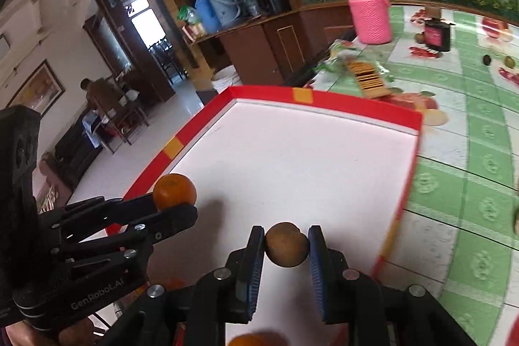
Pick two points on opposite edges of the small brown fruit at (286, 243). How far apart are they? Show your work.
Actual size ≈ 2.6 cm
Edge pixels: (286, 221), (288, 267)
Size in the image = √((288 − 286)² + (267 − 221)²) = 46 px
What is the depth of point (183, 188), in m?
0.150
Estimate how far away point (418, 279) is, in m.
0.117
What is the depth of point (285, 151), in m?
0.220
